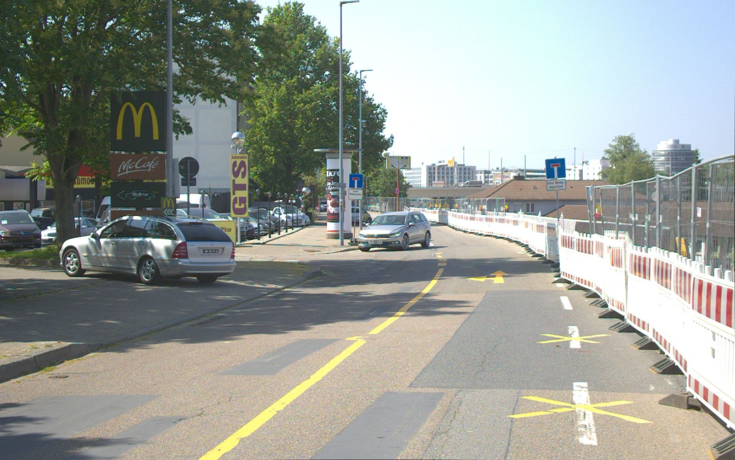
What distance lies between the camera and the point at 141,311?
20.3 meters

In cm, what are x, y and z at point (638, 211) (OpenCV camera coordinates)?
(459, -24, 2200)

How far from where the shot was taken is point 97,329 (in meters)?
17.1

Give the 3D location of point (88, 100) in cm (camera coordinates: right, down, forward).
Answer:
(-762, -342, 3611)

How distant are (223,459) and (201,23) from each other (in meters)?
30.8

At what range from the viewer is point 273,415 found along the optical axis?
9.95 meters

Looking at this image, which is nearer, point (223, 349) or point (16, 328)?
point (223, 349)

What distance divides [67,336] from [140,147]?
18601 millimetres

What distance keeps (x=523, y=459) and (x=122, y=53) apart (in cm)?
2838

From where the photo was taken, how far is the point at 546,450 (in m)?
8.35

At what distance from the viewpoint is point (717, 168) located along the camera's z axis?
13147 millimetres

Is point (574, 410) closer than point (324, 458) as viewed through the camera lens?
No

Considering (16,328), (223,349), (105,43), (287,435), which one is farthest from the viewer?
(105,43)

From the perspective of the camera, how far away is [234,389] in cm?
1161

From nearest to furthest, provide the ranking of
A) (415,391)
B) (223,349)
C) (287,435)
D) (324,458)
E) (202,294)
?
1. (324,458)
2. (287,435)
3. (415,391)
4. (223,349)
5. (202,294)

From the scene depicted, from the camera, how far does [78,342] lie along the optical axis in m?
15.2

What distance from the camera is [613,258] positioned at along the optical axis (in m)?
21.3

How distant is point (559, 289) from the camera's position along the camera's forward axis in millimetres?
25399

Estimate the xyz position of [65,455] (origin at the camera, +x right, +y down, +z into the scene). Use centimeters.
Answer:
(-194, 147, 847)

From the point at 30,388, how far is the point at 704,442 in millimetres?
6185

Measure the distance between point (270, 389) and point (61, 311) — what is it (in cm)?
898

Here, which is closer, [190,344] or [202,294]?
[190,344]

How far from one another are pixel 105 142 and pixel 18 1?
11837mm
